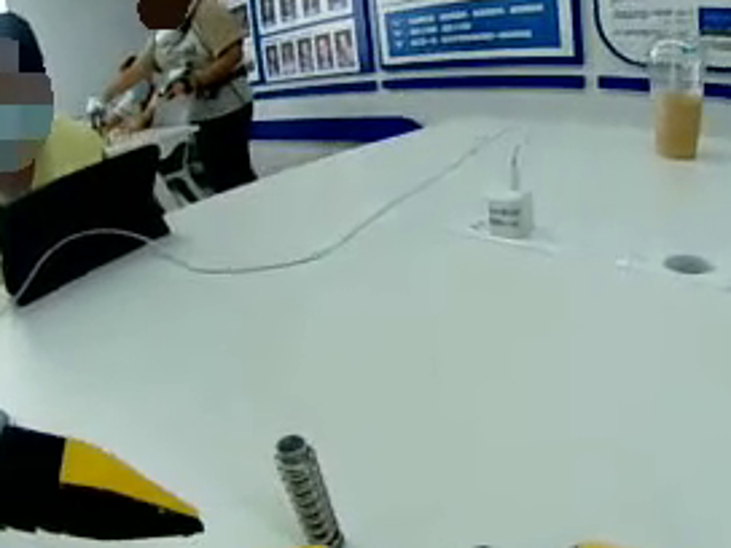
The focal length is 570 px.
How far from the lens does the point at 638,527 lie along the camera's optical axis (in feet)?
0.639

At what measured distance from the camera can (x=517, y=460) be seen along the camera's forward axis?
0.815 feet

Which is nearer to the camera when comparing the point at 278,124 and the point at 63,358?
the point at 63,358

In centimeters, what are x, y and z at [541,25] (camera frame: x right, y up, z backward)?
(72.1, 107.6, -217.2)

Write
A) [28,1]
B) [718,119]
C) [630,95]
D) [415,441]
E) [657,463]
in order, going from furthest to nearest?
[28,1] > [630,95] > [718,119] > [415,441] > [657,463]

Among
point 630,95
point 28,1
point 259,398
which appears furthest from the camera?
point 28,1

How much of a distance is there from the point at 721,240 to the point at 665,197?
0.139 metres

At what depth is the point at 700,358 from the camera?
29.0 centimetres

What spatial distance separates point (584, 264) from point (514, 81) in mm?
2191

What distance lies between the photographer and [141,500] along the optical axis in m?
0.153

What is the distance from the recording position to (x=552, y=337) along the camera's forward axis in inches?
13.55

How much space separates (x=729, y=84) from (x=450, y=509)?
2096 mm

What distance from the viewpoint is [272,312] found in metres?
0.444

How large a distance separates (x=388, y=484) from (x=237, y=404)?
12.1 centimetres

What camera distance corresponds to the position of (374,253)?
1.730 feet

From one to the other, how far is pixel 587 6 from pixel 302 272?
2045 millimetres

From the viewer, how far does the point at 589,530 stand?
0.656ft

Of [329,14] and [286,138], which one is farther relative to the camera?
[286,138]

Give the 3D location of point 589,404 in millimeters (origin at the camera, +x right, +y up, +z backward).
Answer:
(117, -69, -275)

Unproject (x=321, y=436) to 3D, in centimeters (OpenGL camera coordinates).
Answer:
(-2.5, -8.6, -29.1)

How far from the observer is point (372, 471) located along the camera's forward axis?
10.26 inches

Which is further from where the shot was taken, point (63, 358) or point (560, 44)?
point (560, 44)

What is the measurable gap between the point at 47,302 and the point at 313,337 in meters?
0.363
